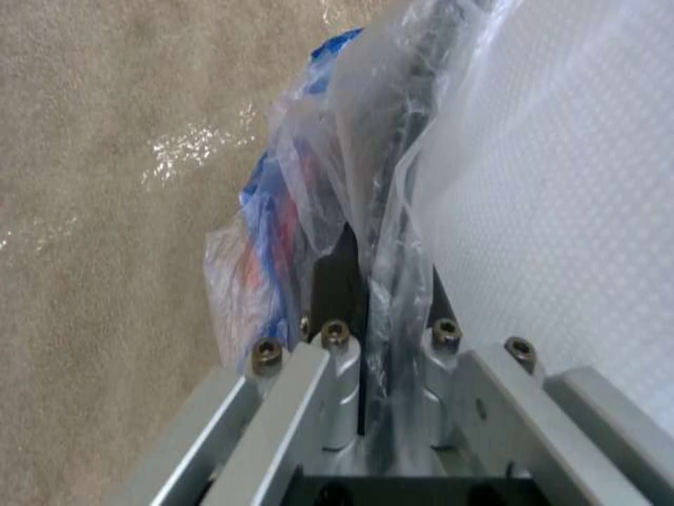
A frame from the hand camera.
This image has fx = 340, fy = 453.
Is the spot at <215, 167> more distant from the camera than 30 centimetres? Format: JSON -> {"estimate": true}
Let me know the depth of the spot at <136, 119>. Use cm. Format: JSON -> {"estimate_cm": 40}
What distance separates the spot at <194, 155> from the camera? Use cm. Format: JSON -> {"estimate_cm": 42}
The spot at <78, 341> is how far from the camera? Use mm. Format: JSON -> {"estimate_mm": 364}
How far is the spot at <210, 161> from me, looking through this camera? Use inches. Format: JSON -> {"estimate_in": 17}
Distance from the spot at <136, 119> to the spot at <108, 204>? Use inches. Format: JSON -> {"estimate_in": 3}
